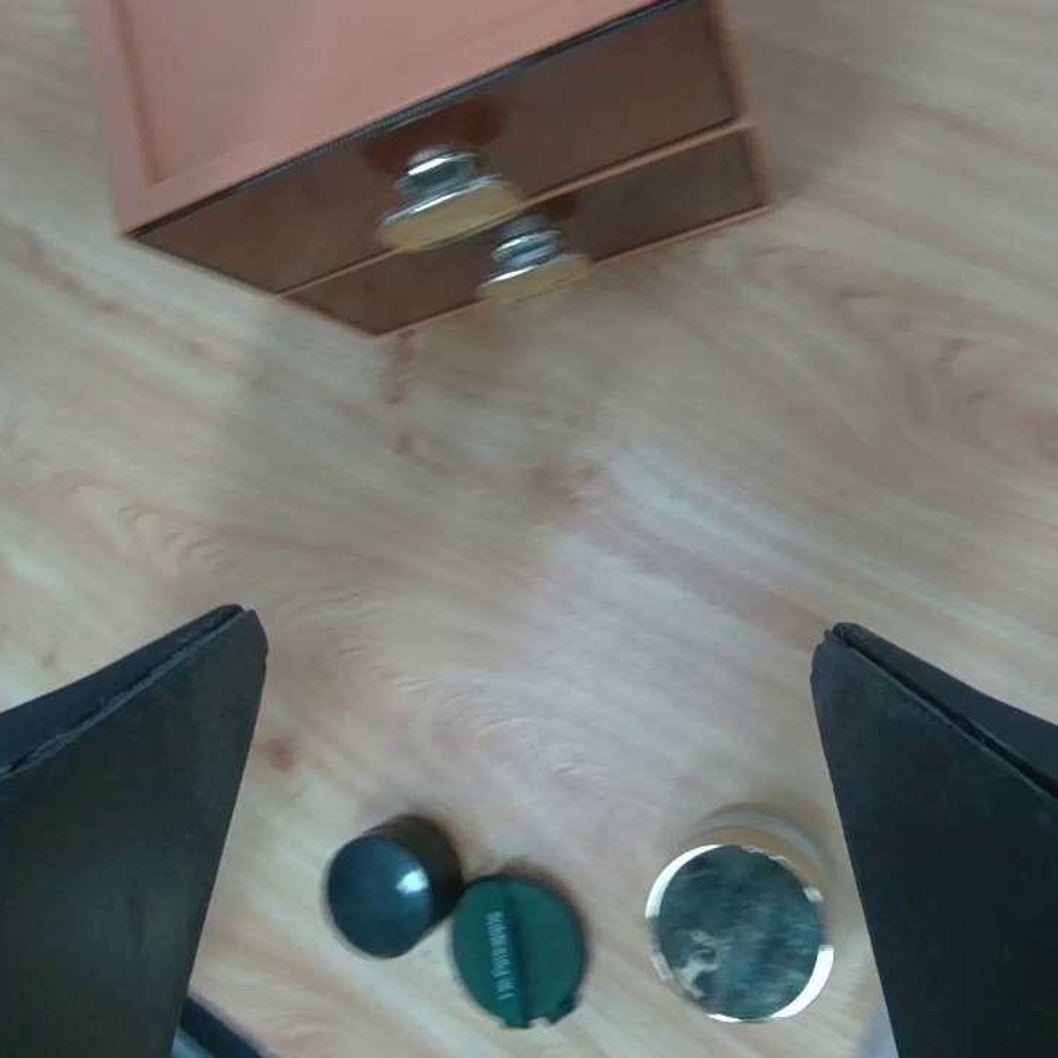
Measured across, the black cap located at <396, 879> comes to 0.051 m.
In camera coordinates, the drawer located at <631, 85> has a depth of 0.238 m.
When the black cap located at <396, 879> and the gold-rimmed round jar located at <735, 898> are compared by camera distance, the farther is the black cap.
The straight-line distance between the gold-rimmed round jar located at <735, 898> and the black cap located at <396, 879> is 0.126 m.
